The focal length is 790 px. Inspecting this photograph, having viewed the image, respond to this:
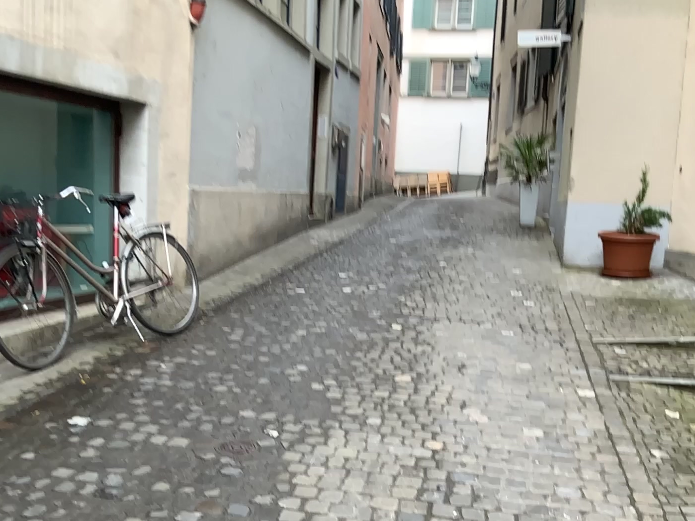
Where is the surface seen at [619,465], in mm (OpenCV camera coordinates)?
(1193, 897, 3427)

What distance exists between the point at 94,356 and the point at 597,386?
293 cm

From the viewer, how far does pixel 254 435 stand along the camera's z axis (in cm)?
358

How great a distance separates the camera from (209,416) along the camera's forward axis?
379cm

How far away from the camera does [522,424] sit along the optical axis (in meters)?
3.86

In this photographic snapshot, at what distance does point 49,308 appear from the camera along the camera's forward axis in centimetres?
451

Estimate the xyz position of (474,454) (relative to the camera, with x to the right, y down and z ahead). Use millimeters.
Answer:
(560, 855, 3469)

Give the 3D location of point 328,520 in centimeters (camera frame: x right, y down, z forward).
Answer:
(-7, 93, 281)

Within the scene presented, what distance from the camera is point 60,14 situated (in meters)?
4.76

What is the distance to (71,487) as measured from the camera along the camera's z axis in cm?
298

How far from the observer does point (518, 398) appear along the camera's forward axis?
4.25 metres

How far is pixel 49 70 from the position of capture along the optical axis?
4639 millimetres

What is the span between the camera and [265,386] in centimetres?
428
